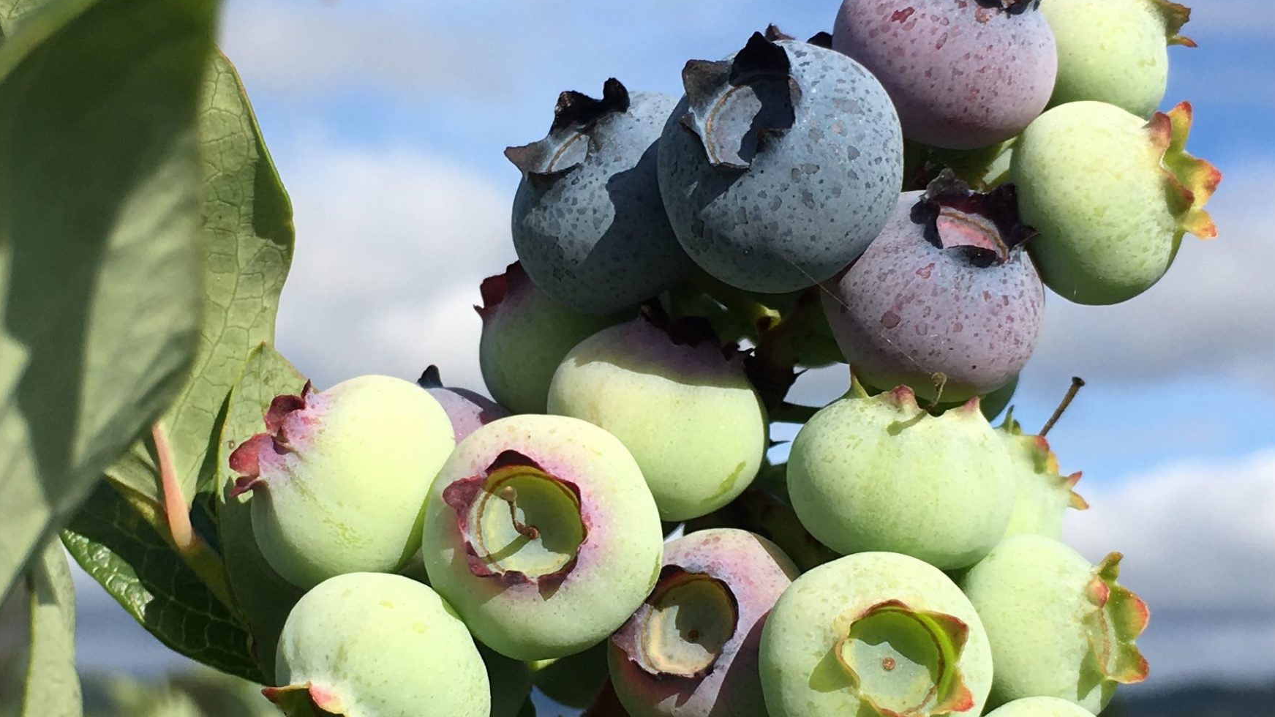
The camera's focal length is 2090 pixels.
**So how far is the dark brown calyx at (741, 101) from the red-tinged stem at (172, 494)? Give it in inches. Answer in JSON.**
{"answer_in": 1.5}

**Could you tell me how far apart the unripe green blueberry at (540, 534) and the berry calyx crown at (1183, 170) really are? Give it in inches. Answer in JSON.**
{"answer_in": 1.7}

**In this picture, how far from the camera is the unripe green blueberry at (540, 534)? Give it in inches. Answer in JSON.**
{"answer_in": 4.3}

